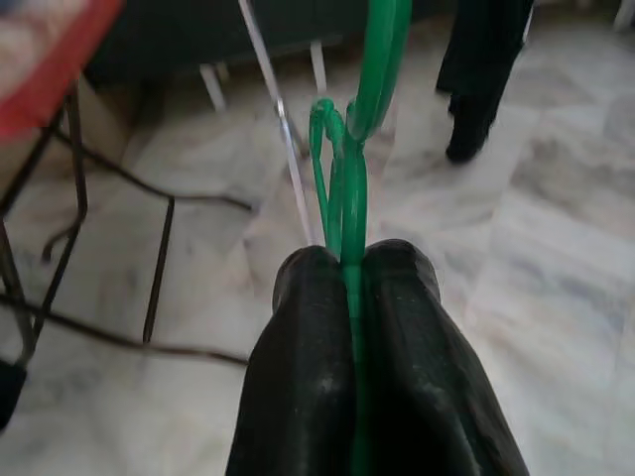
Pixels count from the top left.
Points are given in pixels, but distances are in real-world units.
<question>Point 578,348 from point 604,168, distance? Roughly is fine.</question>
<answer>about 53 centimeters</answer>
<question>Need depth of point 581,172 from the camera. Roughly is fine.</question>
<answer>about 104 centimeters</answer>
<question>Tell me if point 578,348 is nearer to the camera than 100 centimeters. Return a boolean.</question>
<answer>true</answer>
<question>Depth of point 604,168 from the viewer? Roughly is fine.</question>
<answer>about 104 centimeters</answer>
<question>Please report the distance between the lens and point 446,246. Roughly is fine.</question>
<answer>about 95 centimeters</answer>
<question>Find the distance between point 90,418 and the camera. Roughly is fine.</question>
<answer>about 83 centimeters</answer>
